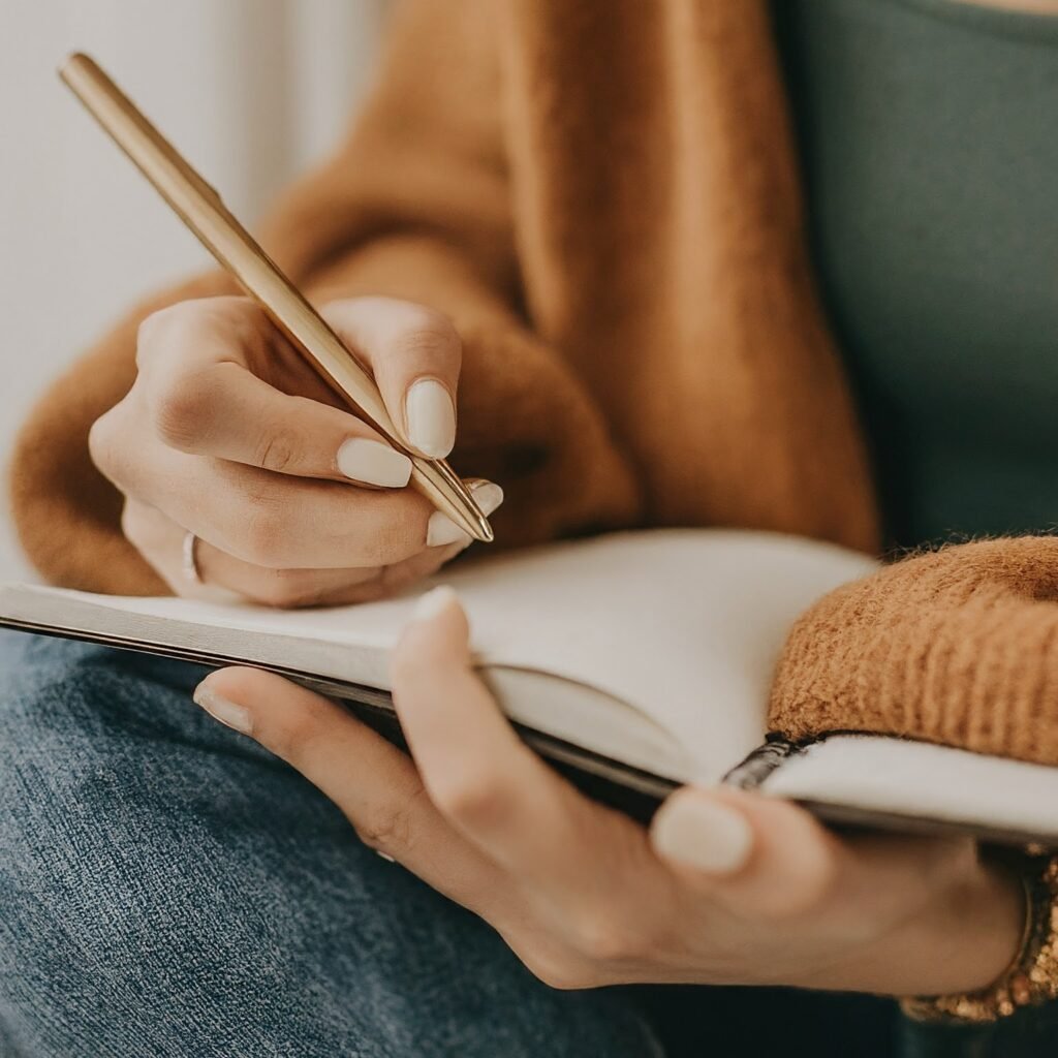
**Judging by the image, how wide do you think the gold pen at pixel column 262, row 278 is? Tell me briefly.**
Around 0.8 cm across.

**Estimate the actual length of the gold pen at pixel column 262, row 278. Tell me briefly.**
Looks like 13.0 cm.

